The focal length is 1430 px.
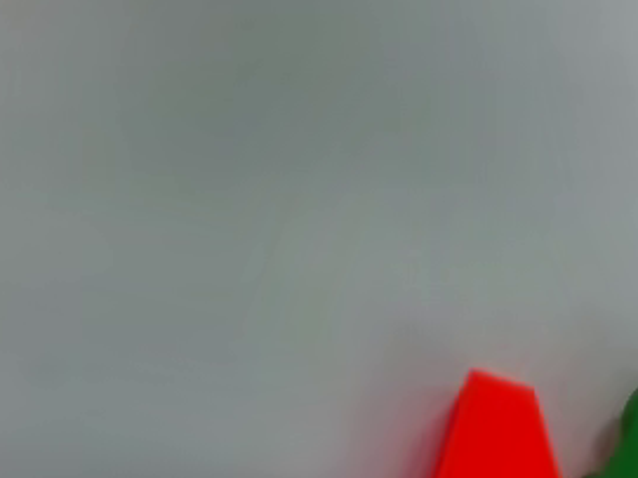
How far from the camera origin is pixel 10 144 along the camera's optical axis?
228mm

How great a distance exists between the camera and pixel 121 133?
229mm

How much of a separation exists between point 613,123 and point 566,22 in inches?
0.74

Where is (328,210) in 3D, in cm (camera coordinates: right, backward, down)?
(0.1, -22.6, -0.4)

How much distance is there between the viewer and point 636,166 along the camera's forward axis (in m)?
0.229

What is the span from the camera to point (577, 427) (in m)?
0.215

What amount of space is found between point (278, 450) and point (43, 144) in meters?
0.062

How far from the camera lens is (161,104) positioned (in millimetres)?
231

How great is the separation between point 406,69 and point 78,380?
7.2cm

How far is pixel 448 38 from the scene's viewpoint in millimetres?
235

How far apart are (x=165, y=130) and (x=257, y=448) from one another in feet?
0.176

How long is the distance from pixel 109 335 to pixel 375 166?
50mm

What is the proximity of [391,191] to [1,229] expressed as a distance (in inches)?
2.43

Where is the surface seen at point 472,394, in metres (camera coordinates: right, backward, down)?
(0.021, -0.203, 0.022)

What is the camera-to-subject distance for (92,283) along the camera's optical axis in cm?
22.1

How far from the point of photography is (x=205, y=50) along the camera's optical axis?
23.4 cm

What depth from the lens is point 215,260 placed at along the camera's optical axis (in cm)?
22.3

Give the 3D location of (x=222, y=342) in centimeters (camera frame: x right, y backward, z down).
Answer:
(-1.5, -21.8, 1.6)
